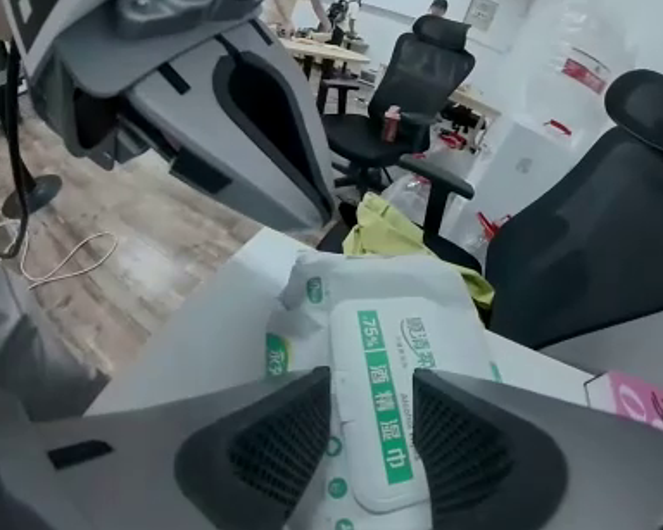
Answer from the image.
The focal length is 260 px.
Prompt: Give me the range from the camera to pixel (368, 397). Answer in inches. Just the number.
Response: 4.5

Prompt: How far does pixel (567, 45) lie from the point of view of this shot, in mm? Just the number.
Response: 498

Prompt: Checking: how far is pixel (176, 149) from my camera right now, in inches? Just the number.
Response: 3.7

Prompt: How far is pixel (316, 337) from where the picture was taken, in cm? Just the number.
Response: 13.6

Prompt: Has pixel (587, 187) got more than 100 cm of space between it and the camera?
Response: nope

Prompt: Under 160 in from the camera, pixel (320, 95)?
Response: yep

